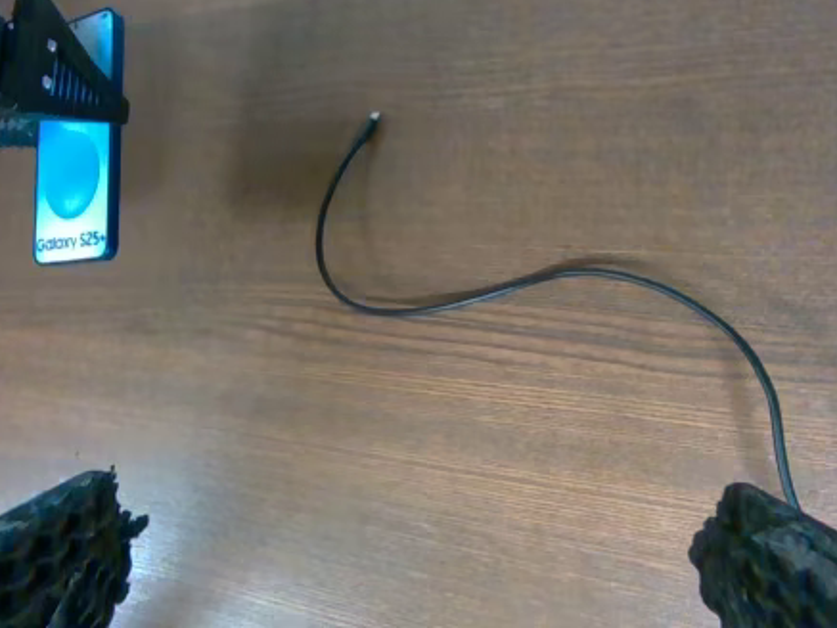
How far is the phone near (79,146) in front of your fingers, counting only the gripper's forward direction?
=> Close to 12.5 in.
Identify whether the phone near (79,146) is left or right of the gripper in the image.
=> Confirmed: left.
